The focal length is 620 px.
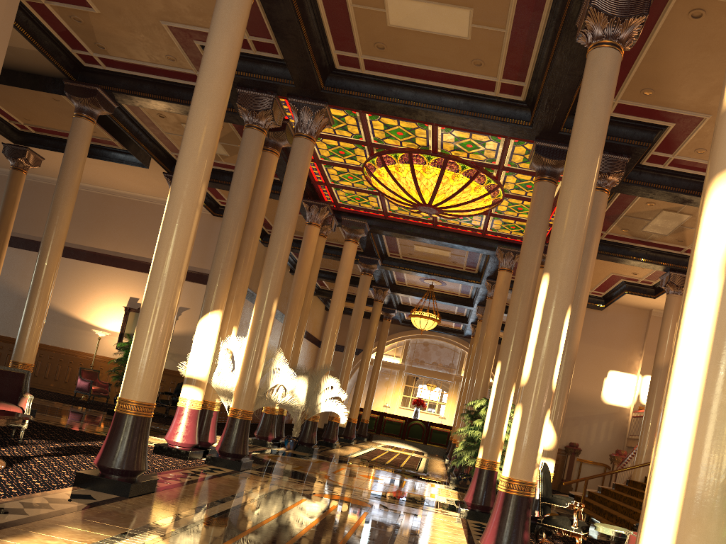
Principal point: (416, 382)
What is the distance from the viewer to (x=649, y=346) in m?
19.8

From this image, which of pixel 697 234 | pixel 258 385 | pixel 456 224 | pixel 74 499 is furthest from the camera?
pixel 456 224

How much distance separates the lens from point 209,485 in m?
7.58

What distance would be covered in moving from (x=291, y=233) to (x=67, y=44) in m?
4.98

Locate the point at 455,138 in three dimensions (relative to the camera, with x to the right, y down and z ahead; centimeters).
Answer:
(70, -421, 1065)

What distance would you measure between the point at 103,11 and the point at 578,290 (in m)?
8.18

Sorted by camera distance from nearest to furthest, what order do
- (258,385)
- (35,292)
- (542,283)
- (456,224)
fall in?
1. (542,283)
2. (258,385)
3. (35,292)
4. (456,224)

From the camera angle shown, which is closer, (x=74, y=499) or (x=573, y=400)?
(x=74, y=499)

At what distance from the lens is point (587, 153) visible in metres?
6.12

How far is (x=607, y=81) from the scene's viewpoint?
6174 mm

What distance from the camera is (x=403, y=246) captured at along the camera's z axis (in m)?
18.1

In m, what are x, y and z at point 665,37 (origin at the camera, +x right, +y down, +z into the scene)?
(2.90, -4.00, 7.17)

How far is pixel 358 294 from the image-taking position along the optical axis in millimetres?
18817

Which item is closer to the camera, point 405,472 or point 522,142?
point 522,142

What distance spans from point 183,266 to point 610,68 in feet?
15.6

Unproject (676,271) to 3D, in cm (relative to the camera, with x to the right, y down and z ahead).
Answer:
(615, -257, 1437)

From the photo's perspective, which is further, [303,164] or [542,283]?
[303,164]

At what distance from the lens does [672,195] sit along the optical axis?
414 inches

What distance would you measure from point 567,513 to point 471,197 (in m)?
6.91

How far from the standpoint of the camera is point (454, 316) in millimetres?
27038

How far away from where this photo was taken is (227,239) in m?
9.74

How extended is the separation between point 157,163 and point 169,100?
3692mm

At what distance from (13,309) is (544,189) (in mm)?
16648
